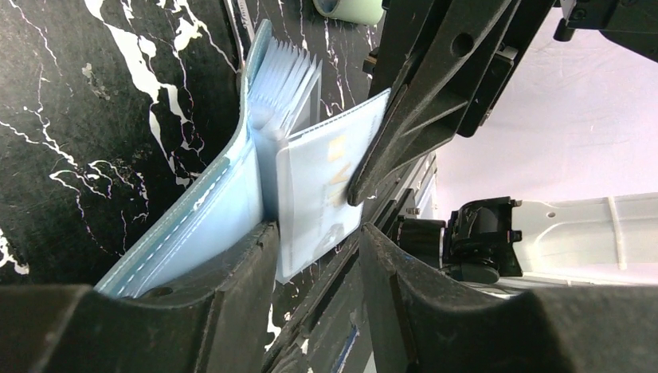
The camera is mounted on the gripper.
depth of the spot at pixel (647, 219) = 32 cm
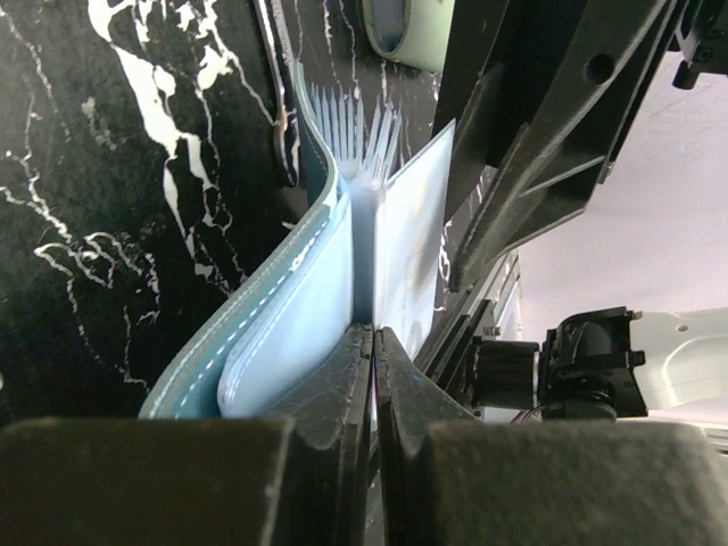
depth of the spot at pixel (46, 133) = 12 cm
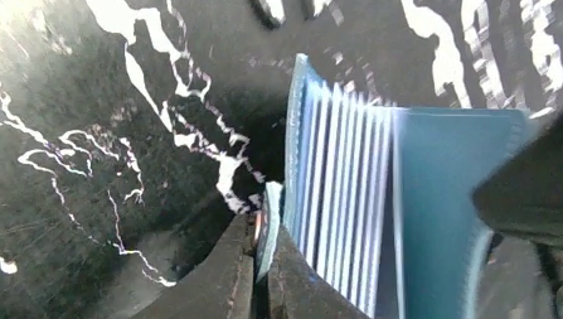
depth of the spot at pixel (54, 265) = 16 cm
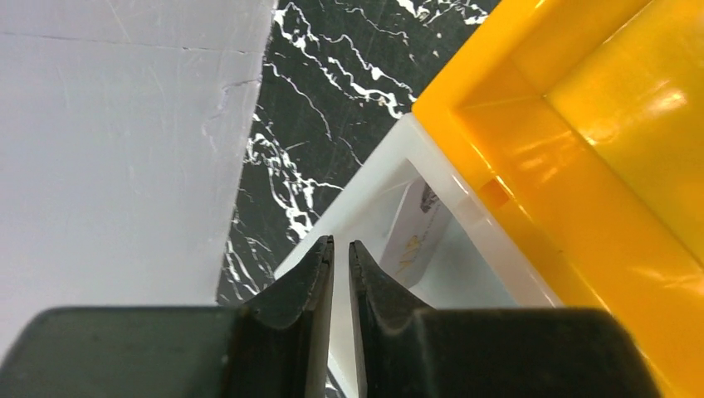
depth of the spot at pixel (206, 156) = 31 cm
